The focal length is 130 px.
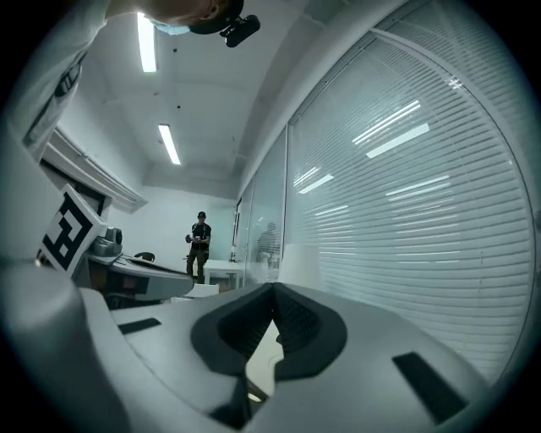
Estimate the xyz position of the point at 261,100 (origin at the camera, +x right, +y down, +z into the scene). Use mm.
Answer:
(-171, -2035, 1750)

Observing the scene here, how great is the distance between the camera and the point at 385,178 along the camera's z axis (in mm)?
335

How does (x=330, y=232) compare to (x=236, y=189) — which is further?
(x=236, y=189)

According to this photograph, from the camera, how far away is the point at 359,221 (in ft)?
1.36

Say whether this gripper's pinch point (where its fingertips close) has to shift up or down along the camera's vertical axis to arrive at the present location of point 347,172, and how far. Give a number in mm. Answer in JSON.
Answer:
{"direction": "up", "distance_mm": 246}

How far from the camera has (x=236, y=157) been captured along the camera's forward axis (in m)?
3.24

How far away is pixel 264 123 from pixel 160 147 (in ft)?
9.16

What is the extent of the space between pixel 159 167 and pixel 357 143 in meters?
4.93

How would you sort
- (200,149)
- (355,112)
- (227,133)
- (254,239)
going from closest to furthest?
(355,112), (254,239), (227,133), (200,149)

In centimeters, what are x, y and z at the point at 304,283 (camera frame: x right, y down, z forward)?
(9.6, 19.2, 34.1)

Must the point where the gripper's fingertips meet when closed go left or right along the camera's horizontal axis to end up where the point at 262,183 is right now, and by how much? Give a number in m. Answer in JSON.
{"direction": "left", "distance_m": 0.111}

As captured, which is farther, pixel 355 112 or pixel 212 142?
pixel 212 142

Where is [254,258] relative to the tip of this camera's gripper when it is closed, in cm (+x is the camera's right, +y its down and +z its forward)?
(-20.7, 44.7, 140.8)

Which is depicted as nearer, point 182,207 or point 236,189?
point 182,207

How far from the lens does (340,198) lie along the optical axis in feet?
1.69

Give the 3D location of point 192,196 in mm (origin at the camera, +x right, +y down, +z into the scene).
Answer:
(-2404, -637, 3494)

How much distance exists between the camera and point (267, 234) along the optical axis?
1.22 metres

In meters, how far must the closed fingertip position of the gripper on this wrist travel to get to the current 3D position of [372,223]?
0.44

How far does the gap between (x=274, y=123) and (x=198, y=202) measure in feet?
10.26

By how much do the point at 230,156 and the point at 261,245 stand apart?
288.9 cm

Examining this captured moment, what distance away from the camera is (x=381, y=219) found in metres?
0.34

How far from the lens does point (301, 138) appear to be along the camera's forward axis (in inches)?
34.92

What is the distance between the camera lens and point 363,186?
0.41m

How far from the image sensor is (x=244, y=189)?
114.34 inches

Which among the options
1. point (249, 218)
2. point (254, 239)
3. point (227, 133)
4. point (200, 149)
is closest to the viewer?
point (254, 239)

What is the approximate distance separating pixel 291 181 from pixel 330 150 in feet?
1.27

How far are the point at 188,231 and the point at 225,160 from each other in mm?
2290
